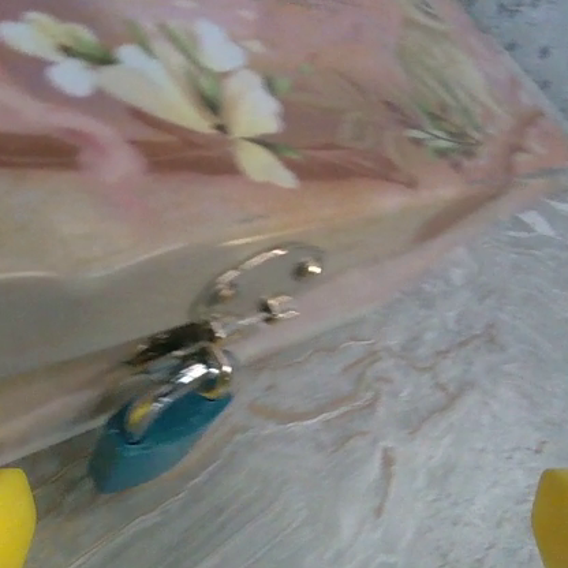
Operator: Which way, up or down in its own camera frame, should the end effector shift to point directly at the hasp at pixel 247,287?
Robot: up
Operator: The padlock at pixel 156,433, left or right of the fingertips, and how much, in mm? Roughly is fine.
Robot: left 23
Operator: what sideways move puts the gripper in line with the hasp at pixel 247,287, in mm? Roughly is fine.
Robot: left 5
Operator: Quick one: in the hand's frame, is the padlock at pixel 156,433 up or down from the tool line, and how far, in mm? Roughly is fine.
Robot: up 6
